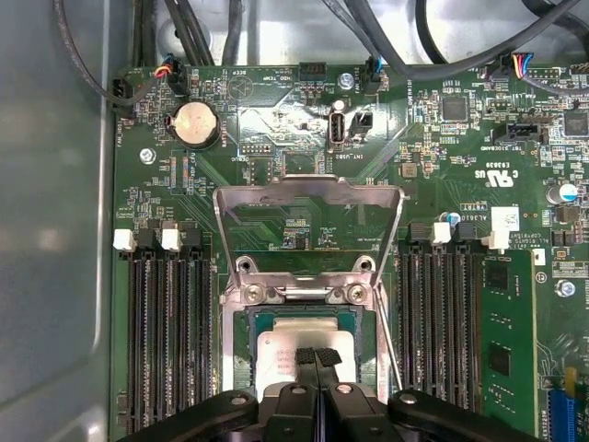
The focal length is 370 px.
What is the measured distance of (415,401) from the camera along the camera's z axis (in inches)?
4.15

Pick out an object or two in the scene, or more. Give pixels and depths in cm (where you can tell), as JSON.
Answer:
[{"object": "green memory module", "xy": [508, 350], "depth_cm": 14.4}, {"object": "cpu cover", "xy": [308, 189], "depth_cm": 11.2}, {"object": "thin wire locking lever", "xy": [391, 345]}]

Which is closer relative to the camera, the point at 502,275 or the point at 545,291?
the point at 502,275

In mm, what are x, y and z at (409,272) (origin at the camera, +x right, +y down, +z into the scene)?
(54, 22, 167)

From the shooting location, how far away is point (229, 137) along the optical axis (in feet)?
0.57

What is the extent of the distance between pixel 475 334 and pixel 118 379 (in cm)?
16.4

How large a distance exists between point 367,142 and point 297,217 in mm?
49

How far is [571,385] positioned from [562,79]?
14.1cm

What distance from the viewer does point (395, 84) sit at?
0.574ft

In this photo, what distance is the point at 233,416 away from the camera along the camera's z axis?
9.8 cm

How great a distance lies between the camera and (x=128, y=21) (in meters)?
0.19

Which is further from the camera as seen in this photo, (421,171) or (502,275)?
(421,171)

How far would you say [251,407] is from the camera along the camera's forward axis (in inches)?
4.05

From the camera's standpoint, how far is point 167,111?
0.17m

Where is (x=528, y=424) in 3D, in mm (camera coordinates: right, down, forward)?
(88, 75, 135)

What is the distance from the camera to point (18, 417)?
117 mm

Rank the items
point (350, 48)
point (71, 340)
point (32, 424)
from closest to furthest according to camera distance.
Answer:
point (32, 424) → point (71, 340) → point (350, 48)

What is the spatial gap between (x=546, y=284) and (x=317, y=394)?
125 millimetres
